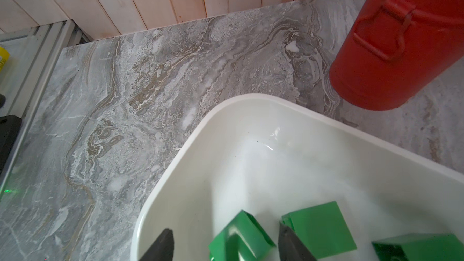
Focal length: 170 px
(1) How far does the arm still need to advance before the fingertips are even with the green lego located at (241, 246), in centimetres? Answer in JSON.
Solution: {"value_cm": 1.8}
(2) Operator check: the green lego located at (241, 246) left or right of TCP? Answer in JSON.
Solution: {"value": "right"}
